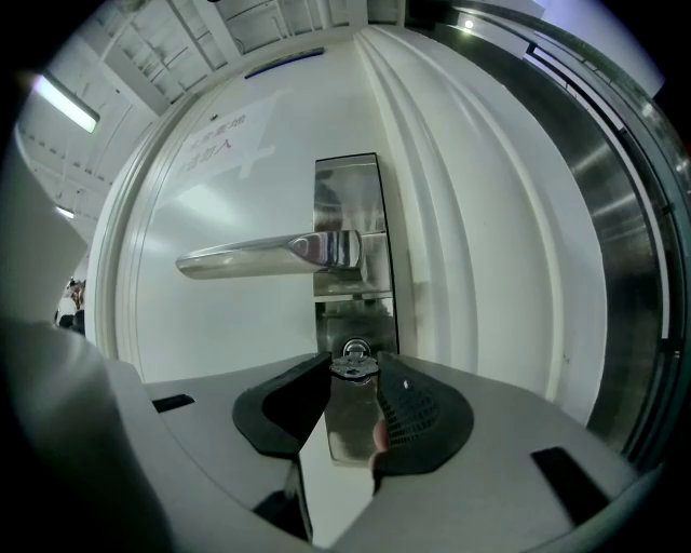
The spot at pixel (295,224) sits 0.153 m from the camera.
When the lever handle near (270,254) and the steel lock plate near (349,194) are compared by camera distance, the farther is the steel lock plate.
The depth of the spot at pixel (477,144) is 0.093 m.
